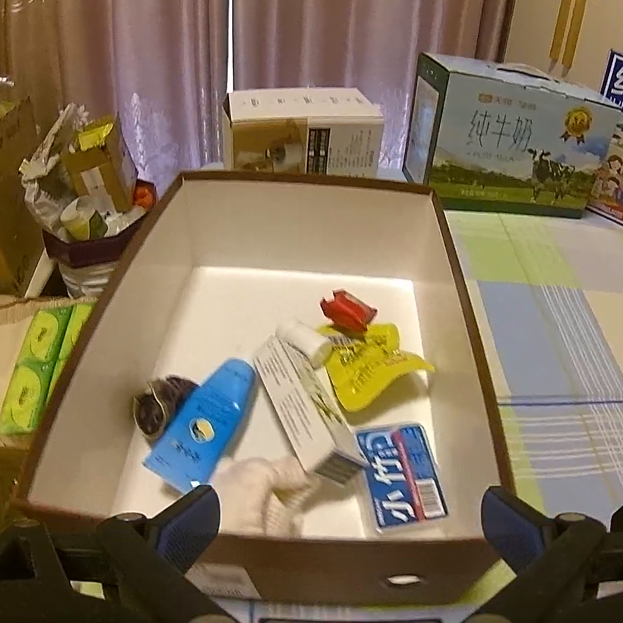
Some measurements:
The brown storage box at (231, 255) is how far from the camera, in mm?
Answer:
449 mm.
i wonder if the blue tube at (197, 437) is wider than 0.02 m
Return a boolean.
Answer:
True
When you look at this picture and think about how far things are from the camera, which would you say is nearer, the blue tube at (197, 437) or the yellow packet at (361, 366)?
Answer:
The blue tube.
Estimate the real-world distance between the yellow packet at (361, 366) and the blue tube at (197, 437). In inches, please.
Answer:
5.4 in.
